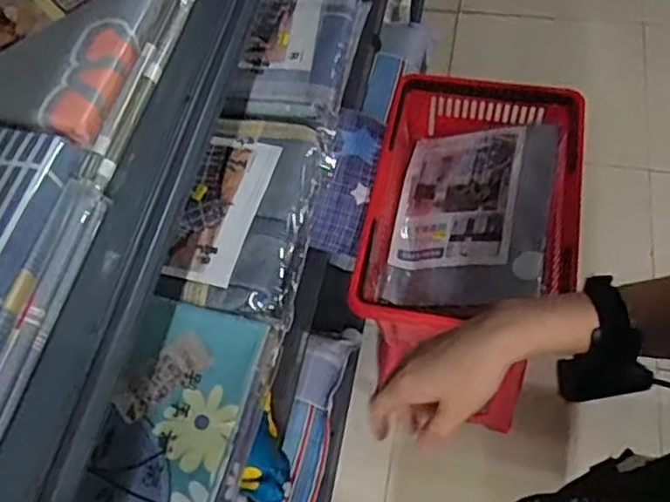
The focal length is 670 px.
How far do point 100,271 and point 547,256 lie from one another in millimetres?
713

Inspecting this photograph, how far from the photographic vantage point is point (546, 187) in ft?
3.436

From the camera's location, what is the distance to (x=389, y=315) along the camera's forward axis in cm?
95.9

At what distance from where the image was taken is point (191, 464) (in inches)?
27.02

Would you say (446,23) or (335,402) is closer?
(335,402)

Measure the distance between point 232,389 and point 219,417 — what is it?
0.033 m

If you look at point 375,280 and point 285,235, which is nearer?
point 285,235

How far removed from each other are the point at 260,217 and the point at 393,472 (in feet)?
2.855

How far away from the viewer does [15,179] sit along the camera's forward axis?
1.435 feet

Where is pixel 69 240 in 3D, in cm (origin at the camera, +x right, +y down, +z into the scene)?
(-18.8, -0.8, 47.1)

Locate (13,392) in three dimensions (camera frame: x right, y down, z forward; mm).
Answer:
(-208, 92, 430)

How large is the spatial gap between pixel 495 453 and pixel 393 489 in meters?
0.237

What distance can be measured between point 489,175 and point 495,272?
0.175 m

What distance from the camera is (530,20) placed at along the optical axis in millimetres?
1949

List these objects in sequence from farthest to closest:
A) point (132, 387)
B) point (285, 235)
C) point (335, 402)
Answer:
point (335, 402)
point (285, 235)
point (132, 387)

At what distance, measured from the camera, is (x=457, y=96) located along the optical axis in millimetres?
1129

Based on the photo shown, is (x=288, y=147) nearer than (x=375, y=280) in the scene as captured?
Yes

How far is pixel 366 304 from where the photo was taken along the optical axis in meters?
0.976

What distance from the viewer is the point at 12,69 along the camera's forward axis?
0.491 meters

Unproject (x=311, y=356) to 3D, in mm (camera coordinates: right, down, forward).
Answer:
(-50, 220, 1393)

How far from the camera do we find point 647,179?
170.0 centimetres

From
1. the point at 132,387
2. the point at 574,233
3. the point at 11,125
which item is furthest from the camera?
the point at 574,233

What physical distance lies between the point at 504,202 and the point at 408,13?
3.109ft
